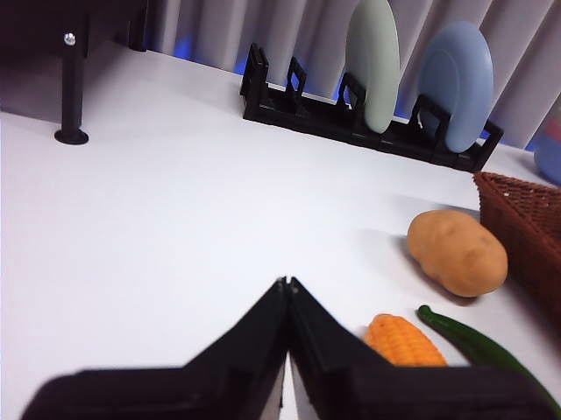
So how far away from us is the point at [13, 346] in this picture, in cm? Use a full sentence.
Seen from the camera, the point at [13, 346] lies at a depth of 19.9 cm.
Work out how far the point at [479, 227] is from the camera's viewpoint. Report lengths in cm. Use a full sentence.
Along the camera's viewing axis, the point at [479, 227] is 34.3 cm out.
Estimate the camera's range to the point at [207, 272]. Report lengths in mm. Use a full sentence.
The depth of the point at [207, 272] is 284 mm.
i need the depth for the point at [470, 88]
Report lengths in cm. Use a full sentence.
Looking through the camera, the point at [470, 88] is about 56.8 cm away.
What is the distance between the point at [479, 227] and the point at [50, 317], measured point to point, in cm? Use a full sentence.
In the real scene, the point at [479, 227] and the point at [50, 317] are separated by 32.2 cm, point to point.
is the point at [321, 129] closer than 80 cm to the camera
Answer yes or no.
yes
